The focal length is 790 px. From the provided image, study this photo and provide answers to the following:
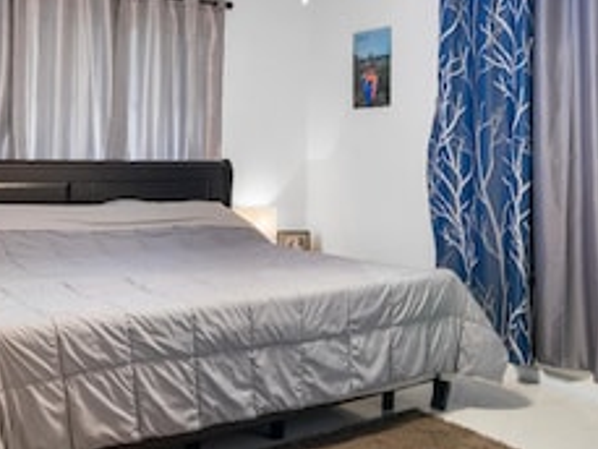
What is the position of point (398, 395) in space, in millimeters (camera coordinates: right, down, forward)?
(506, 828, 4009)

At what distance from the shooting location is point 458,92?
14.0ft

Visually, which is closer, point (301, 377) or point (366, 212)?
point (301, 377)

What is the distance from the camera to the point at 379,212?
5056mm

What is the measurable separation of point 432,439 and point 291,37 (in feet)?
10.4

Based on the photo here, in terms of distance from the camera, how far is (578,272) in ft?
12.2

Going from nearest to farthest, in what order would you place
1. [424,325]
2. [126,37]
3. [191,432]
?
[191,432] → [424,325] → [126,37]

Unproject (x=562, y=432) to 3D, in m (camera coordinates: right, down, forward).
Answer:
(1.14, 0.88, 3.42)

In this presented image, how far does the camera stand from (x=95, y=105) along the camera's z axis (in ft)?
15.5

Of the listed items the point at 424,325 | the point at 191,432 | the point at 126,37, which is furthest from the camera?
the point at 126,37

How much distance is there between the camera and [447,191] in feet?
14.3

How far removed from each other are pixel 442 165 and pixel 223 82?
5.51ft

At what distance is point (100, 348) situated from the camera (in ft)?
8.85

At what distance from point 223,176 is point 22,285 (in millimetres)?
2036

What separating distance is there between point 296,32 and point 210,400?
333cm

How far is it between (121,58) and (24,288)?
2018 millimetres

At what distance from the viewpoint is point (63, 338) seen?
2636mm

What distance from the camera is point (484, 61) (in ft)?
13.4

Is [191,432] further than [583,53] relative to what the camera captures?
No

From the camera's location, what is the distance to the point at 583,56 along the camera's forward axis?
3.60 m

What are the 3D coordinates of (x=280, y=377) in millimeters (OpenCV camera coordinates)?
(-53, 555, 3065)

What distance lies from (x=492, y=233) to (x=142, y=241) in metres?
1.83
